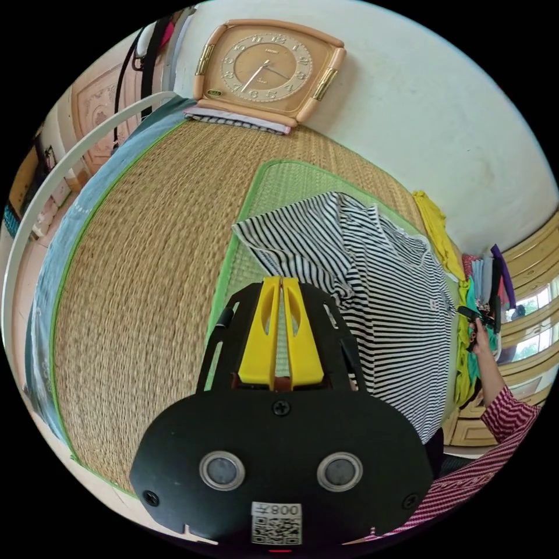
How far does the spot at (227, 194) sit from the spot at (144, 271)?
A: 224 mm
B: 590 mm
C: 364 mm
A
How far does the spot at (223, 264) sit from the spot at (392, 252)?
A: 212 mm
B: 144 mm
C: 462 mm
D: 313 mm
C
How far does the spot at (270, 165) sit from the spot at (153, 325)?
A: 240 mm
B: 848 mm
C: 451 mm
C
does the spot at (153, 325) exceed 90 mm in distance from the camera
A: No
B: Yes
B
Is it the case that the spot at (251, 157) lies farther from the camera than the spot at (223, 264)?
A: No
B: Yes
B
